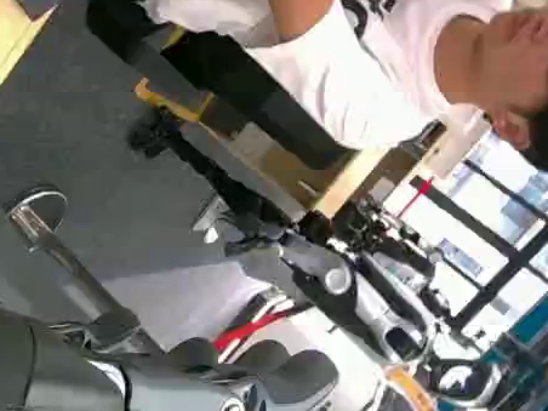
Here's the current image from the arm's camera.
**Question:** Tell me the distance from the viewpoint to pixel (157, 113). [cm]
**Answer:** I'd say 241.0cm.

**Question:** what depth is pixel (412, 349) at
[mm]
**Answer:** Pixel (412, 349) sits about 1849mm away.

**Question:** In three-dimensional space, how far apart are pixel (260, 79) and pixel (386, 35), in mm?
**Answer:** Estimated: 362mm.

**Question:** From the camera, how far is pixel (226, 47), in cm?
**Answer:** Around 121.1cm.

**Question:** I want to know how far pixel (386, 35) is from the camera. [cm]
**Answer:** I'd say 90.1cm.

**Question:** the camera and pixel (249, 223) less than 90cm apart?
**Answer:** no

